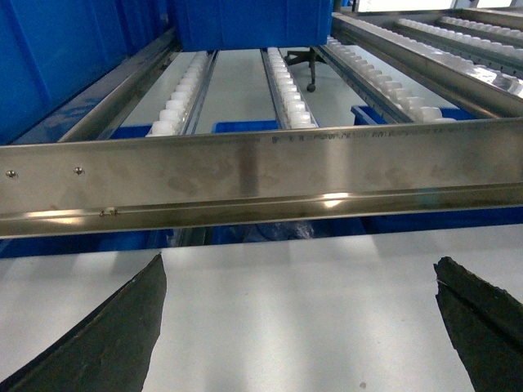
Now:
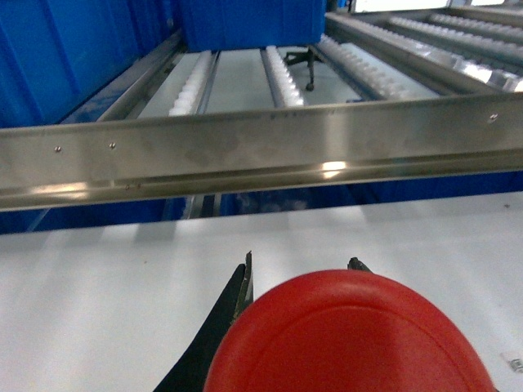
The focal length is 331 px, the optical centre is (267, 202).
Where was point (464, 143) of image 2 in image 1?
[501, 172]
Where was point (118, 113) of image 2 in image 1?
[92, 127]
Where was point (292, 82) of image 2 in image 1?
[296, 91]
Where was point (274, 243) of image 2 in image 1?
[272, 280]
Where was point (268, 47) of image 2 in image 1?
[269, 49]
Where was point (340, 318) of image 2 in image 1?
out of view
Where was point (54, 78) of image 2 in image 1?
[15, 84]
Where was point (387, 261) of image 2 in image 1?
[404, 306]
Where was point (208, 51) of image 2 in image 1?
[204, 51]
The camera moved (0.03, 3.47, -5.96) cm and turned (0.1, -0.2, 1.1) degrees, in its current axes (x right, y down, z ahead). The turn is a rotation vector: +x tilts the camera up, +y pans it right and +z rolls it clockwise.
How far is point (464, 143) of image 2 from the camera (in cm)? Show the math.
In image 1: (501, 172)
Lens distortion: small
Without the rotation = (501, 172) rotated by (-0.1, 0.2, -1.1) degrees = (502, 168)
Shift in x = 502 - 464 = 38 px
Pixels from centre = 502 - 267 = 235 px
Depth = (focal length * move right - pixels from centre * move ahead) / shift = (331 * 0.03 - 235 * (-5.96)) / 38 = (9.93 - (-1400.6)) / 38 = 1410.53 / 38 = 37.1 cm
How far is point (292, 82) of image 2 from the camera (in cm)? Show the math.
In image 1: (296, 91)
Lens distortion: small
Without the rotation = (296, 91) rotated by (-0.1, 0.2, -1.1) degrees = (295, 91)
Shift in y = 91 - 82 = 9 px, too small to triangulate
Depth: about 53.4 cm
